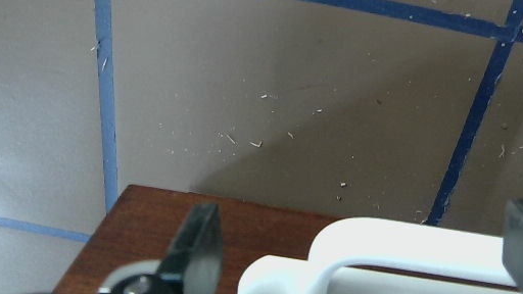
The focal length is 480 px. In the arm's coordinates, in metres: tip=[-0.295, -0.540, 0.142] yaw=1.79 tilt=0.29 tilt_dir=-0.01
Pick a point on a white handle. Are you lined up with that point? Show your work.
White handle: pixel (372, 242)
Where the gripper would land: (368, 41)
Offset right in the picture ~ 0.004 m
Offset up in the picture ~ -0.024 m
Picture right, in the arm's axes = (cos(yaw), sin(yaw)) = (cos(1.79), sin(1.79)) = (-0.217, 0.976)
Picture up, in the arm's axes = (-sin(yaw), cos(yaw)) = (-0.976, -0.217)
Move = offset right * picture right + offset up * picture up = 0.004 * (-0.217, 0.976) + (-0.024) * (-0.976, -0.217) = (0.023, 0.009) m
Goal = tip + move = (-0.295, -0.540) + (0.023, 0.009) = (-0.272, -0.531) m
Distance to move = sqrt(0.023**2 + 0.009**2) = 0.025 m
Lined up (within 0.02 m)? 0.025 >= 0.02, so no
